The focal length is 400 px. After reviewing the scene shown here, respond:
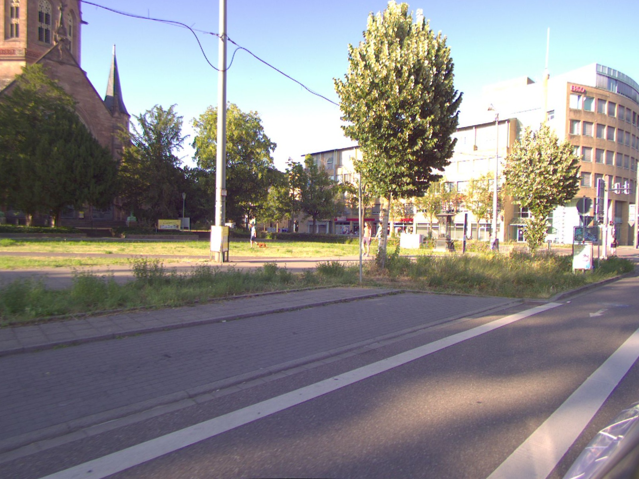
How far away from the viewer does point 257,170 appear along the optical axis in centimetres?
4086

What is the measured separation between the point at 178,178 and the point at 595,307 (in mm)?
43176

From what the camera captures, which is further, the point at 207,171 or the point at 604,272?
the point at 207,171

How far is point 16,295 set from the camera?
6.70 m

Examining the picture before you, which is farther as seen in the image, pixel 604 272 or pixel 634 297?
pixel 604 272

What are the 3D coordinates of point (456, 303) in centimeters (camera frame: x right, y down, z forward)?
(291, 132, 871)

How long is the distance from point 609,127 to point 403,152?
214ft

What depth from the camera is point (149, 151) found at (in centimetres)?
4374

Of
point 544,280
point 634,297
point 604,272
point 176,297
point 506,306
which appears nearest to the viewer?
point 176,297

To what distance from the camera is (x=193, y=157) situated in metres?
38.5

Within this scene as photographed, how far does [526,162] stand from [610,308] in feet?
48.1

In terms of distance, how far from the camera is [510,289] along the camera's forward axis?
10.6 m

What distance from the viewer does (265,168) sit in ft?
135

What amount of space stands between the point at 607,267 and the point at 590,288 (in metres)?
5.90

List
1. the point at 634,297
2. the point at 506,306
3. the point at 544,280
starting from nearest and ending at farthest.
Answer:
the point at 506,306 < the point at 634,297 < the point at 544,280

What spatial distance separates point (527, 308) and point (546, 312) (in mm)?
378

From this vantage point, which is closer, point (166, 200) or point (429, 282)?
point (429, 282)

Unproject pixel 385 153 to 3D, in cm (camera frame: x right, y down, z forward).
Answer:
(190, -240, 1156)

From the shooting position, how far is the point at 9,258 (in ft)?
40.5

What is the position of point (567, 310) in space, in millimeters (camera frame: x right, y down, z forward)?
(4955, 1378, 8322)

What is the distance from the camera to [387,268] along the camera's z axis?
12329mm

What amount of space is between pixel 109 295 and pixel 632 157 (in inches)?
3153

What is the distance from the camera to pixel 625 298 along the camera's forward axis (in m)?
10.4
